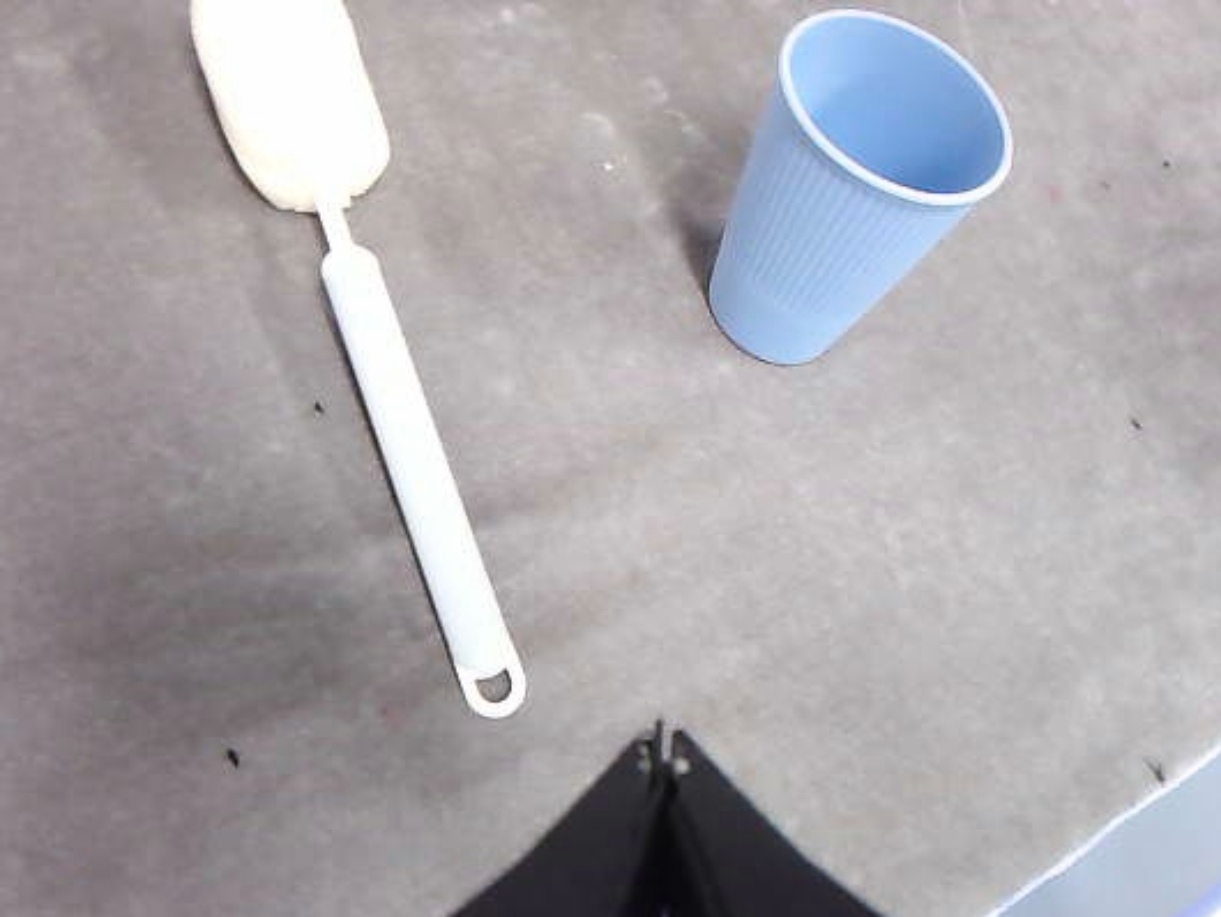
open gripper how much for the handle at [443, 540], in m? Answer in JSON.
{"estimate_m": 0.018}
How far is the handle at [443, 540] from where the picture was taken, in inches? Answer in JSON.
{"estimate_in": 12.9}
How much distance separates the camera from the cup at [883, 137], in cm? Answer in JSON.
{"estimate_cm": 37.6}
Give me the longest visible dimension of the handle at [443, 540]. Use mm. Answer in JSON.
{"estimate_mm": 168}
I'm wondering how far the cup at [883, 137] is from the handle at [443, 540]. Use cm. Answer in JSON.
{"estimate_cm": 21.3}
